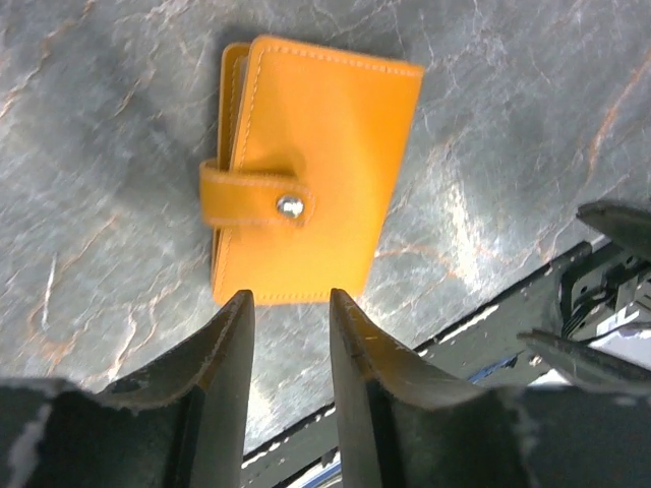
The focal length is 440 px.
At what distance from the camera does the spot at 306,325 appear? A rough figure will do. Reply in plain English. The distance between the lens and the spot at 306,325 is 23 cm.
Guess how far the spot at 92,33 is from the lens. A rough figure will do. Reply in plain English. The spot at 92,33 has a depth from the camera of 13 cm.
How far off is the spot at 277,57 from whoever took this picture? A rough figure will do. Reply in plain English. In this image, the depth of the spot at 277,57 is roughly 14 cm.
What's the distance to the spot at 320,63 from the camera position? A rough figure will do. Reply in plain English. The spot at 320,63 lies at roughly 14 cm from the camera.
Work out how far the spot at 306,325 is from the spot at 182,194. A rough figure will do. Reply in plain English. A straight line from the spot at 306,325 to the spot at 182,194 would be 10 cm long.
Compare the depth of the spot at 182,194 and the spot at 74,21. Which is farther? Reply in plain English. In this photo, of the spot at 182,194 and the spot at 74,21, the more distant one is the spot at 182,194.
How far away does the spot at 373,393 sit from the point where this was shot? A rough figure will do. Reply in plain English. The spot at 373,393 sits 7 cm from the camera.
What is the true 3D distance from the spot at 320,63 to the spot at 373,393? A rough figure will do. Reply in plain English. As the crow flies, the spot at 320,63 to the spot at 373,393 is 11 cm.
